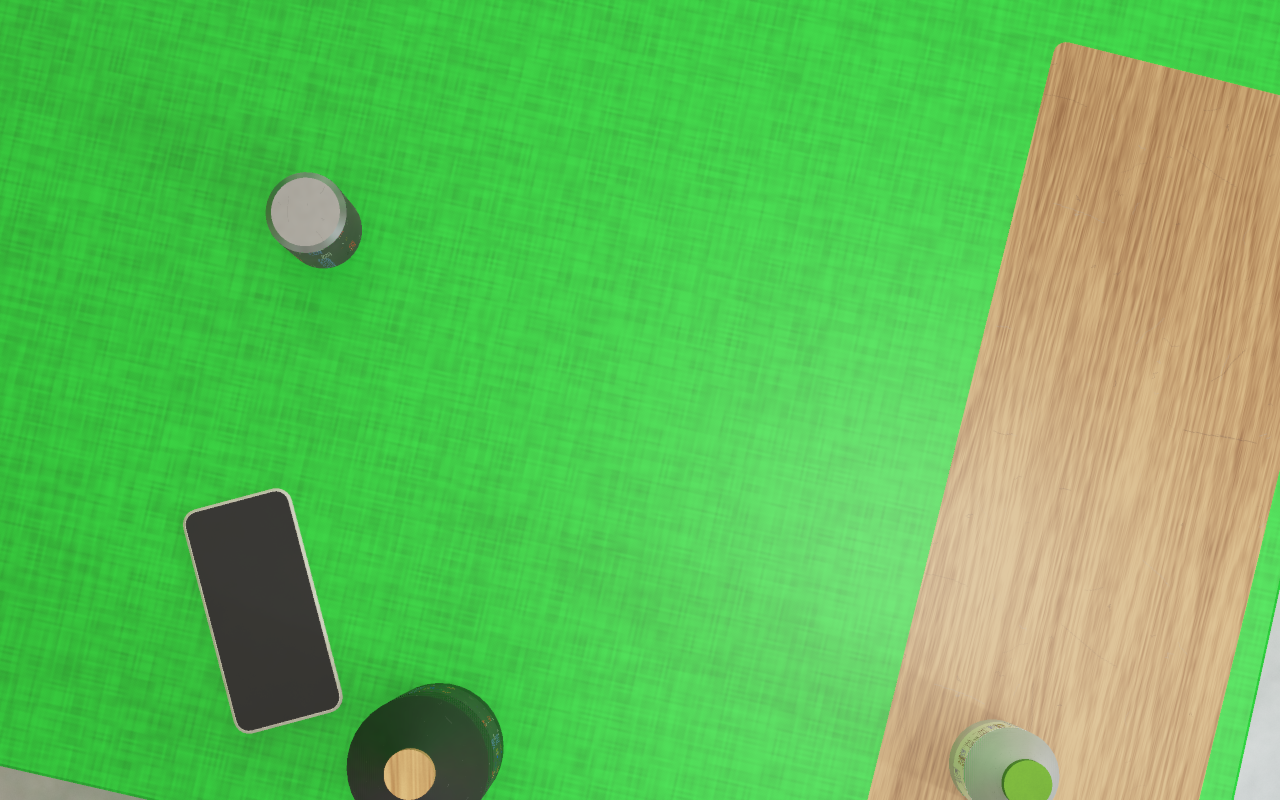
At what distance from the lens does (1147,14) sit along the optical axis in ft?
8.09

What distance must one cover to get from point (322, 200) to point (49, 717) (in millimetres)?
418

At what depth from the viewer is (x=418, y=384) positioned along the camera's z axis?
2.46 meters

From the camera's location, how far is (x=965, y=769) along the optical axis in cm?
231.7

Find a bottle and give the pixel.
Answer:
(1002, 763)

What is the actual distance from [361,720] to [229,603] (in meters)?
0.12

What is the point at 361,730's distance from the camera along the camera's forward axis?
7.250 ft

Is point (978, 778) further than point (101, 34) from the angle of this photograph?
No

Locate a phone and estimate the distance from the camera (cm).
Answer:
[262, 610], 244.2 cm

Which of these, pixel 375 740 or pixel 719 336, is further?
pixel 719 336

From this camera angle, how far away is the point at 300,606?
244.2 cm

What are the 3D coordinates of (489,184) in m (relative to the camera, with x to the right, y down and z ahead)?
(-0.104, -0.149, 2.463)

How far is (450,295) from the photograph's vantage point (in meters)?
2.46

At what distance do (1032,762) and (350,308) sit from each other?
58.3 cm

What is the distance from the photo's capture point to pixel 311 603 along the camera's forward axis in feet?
8.01

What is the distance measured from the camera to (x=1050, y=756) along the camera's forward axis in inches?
90.42

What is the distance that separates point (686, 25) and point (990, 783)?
0.57 m

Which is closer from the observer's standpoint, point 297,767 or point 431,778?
point 431,778

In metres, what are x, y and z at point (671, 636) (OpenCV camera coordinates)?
(0.022, 0.162, 2.449)
